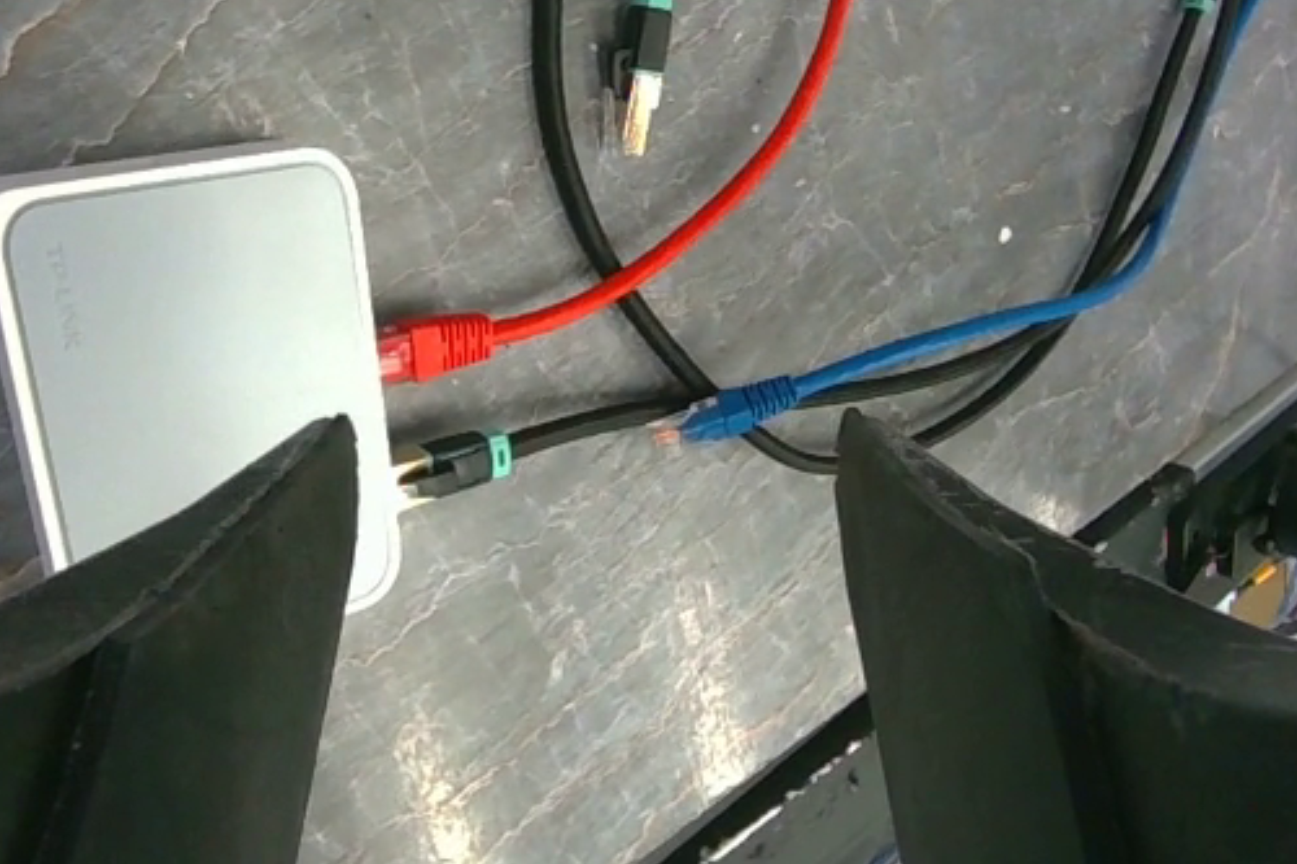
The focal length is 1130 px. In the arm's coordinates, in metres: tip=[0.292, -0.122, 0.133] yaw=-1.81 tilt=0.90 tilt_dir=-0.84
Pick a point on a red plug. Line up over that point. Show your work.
Red plug: at (429, 348)
Going straight down, the gripper lands at: (311, 313)
Offset right in the image ≈ 0.031 m
Offset up in the image ≈ -0.014 m
Image right, in the arm's axes = (cos(yaw), sin(yaw)) = (cos(-1.81), sin(-1.81)) = (-0.237, -0.972)
Image up, in the arm's axes = (-sin(yaw), cos(yaw)) = (0.972, -0.237)
Move = offset right * image right + offset up * image up = 0.031 * (-0.237, -0.972) + (-0.014) * (0.972, -0.237) = (-0.021, -0.027) m
Goal = tip + move = (0.292, -0.122) + (-0.021, -0.027) = (0.271, -0.149) m
Length of the move = sqrt((-0.021)^2 + (-0.027)^2) = 0.034 m
Lined up before the move (within 0.02 m)? 0.034 >= 0.02, so no
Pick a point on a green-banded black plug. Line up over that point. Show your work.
Green-banded black plug: at (450, 463)
Going straight down, the gripper lands at: (311, 313)
Offset right in the image ≈ 0.035 m
Offset up in the image ≈ -0.042 m
Image right, in the arm's axes = (cos(yaw), sin(yaw)) = (cos(-1.81), sin(-1.81)) = (-0.237, -0.972)
Image up, in the arm's axes = (-sin(yaw), cos(yaw)) = (0.972, -0.237)
Move = offset right * image right + offset up * image up = 0.035 * (-0.237, -0.972) + (-0.042) * (0.972, -0.237) = (-0.049, -0.024) m
Goal = tip + move = (0.292, -0.122) + (-0.049, -0.024) = (0.243, -0.146) m
Length of the move = sqrt((-0.049)^2 + (-0.024)^2) = 0.055 m
Lined up before the move (within 0.02 m)? 0.055 >= 0.02, so no
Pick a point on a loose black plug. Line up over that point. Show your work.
Loose black plug: at (636, 86)
Going straight down, the gripper lands at: (311, 313)
Offset right in the image ≈ 0.093 m
Offset up in the image ≈ 0.045 m
Image right, in the arm's axes = (cos(yaw), sin(yaw)) = (cos(-1.81), sin(-1.81)) = (-0.237, -0.972)
Image up, in the arm's axes = (-sin(yaw), cos(yaw)) = (0.972, -0.237)
Move = offset right * image right + offset up * image up = 0.093 * (-0.237, -0.972) + 0.045 * (0.972, -0.237) = (0.022, -0.101) m
Goal = tip + move = (0.292, -0.122) + (0.022, -0.101) = (0.314, -0.223) m
Length of the move = sqrt(0.022^2 + (-0.101)^2) = 0.103 m
Lined up before the move (within 0.02 m)? 0.103 >= 0.02, so no
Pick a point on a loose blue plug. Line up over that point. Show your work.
Loose blue plug: at (750, 411)
Going straight down, the gripper lands at: (311, 313)
Offset right in the image ≈ 0.128 m
Offset up in the image ≈ -0.044 m
Image right, in the arm's axes = (cos(yaw), sin(yaw)) = (cos(-1.81), sin(-1.81)) = (-0.237, -0.972)
Image up, in the arm's axes = (-sin(yaw), cos(yaw)) = (0.972, -0.237)
Move = offset right * image right + offset up * image up = 0.128 * (-0.237, -0.972) + (-0.044) * (0.972, -0.237) = (-0.073, -0.114) m
Goal = tip + move = (0.292, -0.122) + (-0.073, -0.114) = (0.219, -0.236) m
Length of the move = sqrt((-0.073)^2 + (-0.114)^2) = 0.135 m
Lined up before the move (within 0.02 m)? 0.135 >= 0.02, so no
